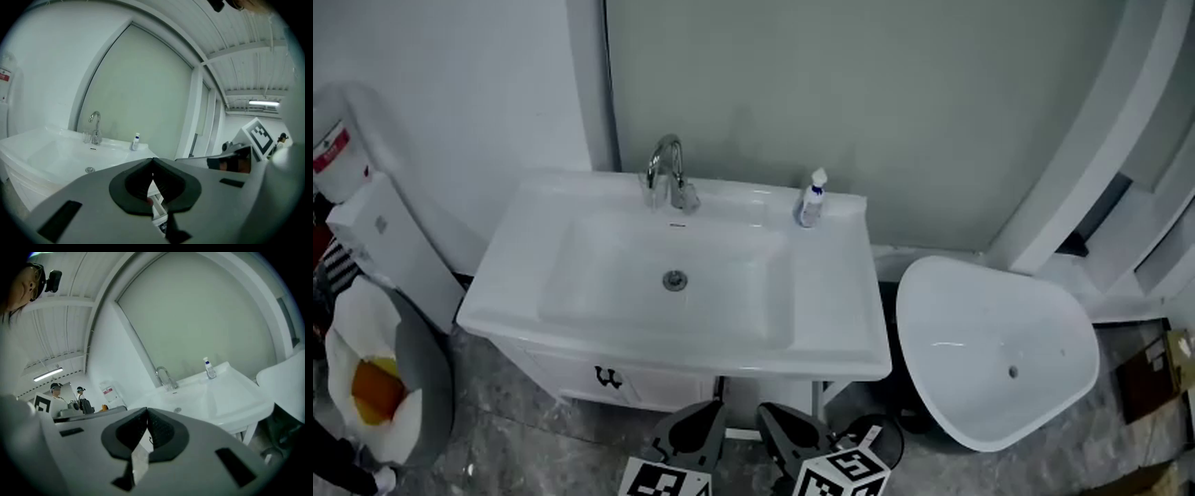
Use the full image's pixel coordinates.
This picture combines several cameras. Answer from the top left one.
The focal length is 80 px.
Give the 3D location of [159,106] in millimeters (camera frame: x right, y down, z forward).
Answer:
(92, -212, 1019)

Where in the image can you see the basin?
(53, 152)

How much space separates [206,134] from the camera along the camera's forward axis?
68.46 inches

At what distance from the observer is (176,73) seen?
1.153 m

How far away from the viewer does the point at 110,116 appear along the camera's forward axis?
0.724 m

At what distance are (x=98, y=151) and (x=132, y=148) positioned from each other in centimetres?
27.2

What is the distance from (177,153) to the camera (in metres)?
1.271

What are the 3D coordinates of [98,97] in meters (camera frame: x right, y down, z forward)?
(-0.528, -0.246, 0.644)

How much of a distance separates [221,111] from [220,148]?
1.667m

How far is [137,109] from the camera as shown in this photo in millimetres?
864

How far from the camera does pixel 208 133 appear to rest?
1710 millimetres

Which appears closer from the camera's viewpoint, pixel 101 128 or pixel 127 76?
pixel 101 128

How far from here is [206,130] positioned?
1.742m

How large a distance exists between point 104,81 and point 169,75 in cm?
91.7

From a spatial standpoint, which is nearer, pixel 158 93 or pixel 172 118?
pixel 158 93

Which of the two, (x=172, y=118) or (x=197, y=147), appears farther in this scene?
(x=197, y=147)

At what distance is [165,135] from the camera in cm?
111.5

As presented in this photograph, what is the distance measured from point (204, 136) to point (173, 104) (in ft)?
4.493
